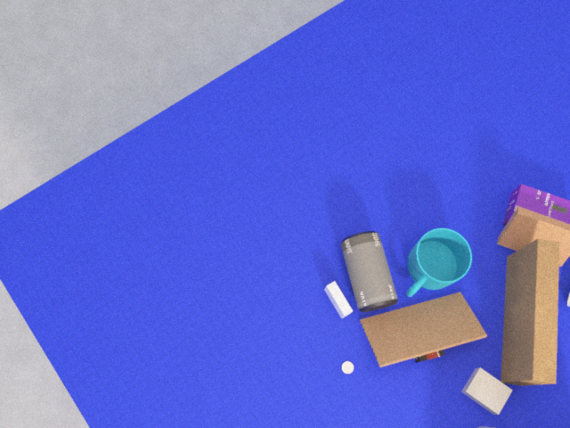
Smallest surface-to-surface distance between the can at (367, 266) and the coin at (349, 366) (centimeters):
8
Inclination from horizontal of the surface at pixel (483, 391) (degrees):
0
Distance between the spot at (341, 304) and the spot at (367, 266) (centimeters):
8
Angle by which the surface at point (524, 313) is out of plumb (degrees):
0
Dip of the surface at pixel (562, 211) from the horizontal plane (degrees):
0
